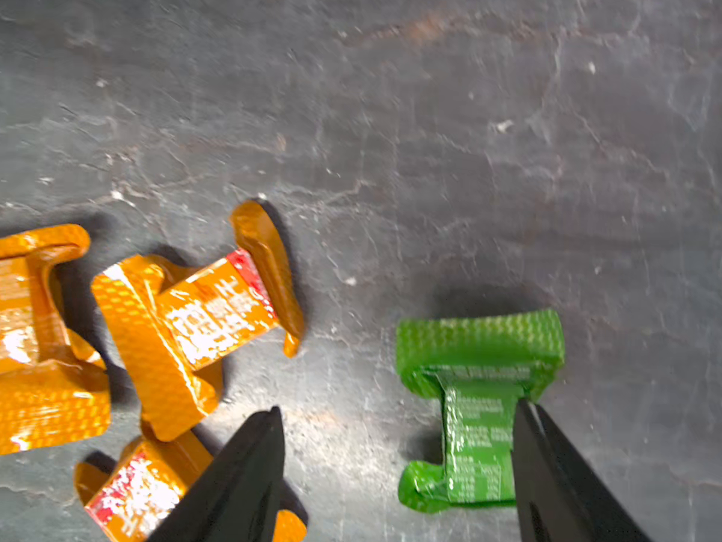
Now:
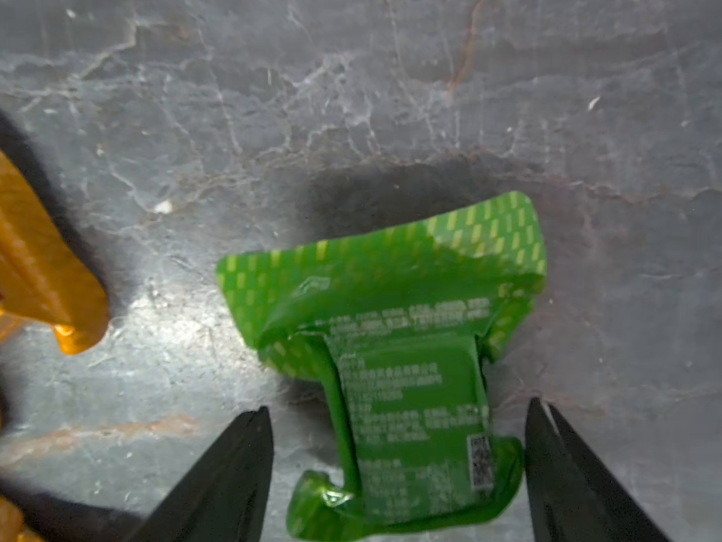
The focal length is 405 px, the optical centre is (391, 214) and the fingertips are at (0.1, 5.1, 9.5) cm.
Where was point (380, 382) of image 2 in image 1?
[468, 406]
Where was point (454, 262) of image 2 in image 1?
[518, 344]
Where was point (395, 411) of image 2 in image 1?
[474, 426]
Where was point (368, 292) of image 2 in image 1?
[462, 353]
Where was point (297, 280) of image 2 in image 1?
[428, 339]
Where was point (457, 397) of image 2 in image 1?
[509, 422]
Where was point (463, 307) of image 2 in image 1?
[514, 371]
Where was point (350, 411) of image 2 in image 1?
[447, 422]
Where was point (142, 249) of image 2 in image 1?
[332, 303]
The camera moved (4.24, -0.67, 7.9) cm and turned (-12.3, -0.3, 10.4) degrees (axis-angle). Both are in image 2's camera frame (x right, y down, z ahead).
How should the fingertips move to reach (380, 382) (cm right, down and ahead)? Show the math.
Same point in image 1: (468, 406)
Lens distortion: small
Corrected for the turn = (468, 406) rotated by (12.3, 0.3, -10.4) degrees = (488, 293)
Shift in x = 488 − 380 = 108 px
Pixels from centre = 488 − 391 = 97 px
Depth = (focal length × move right − pixels from centre × move ahead) ÷ shift = (405 × 4.24 − 97 × 7.9) ÷ 108 = (1717.2 − 766.3) ÷ 108 = 950.9 ÷ 108 = 8.8 cm
Right of the camera ≈ -0.2 cm
Down from the camera ≈ 3.4 cm
Offset = (right, down, depth) − fingertips = (-0.2, 3.4, 8.8) − (0.1, 5.1, 9.5) = (-0.3, -1.7, -0.7) cm
Would the fingertips close on that exact spot? maybe
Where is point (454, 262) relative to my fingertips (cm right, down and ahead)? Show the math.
Same point in image 1: (518, 344)
Lens distortion: small
Corrected for the turn = (518, 344) rotated by (12.3, 0.3, -10.4) degrees = (528, 230)
Shift in x = 528 − 454 = 74 px
Pixels from centre = 528 − 391 = 137 px
Depth = (focal length × move right − pixels from centre × move ahead) ÷ shift = (405 × 4.24 − 137 × 7.9) ÷ 74 = (1717.2 − 1082.3) ÷ 74 = 634.9 ÷ 74 = 8.6 cm
Right of the camera = (x − centre x) × depth ÷ focal length = (454 − 391) × 8.6 ÷ 405 = 1.3 cm
Down from the camera = (y − centre y) × depth ÷ focal length = (262 − 214) × 8.6 ÷ 405 = 1.0 cm
Offset = (right, down, depth) − fingertips = (1.3, 1.0, 8.6) − (0.1, 5.1, 9.5) = (1.2, -4.1, -0.9) cm
Would the fingertips close on that exact spot? no
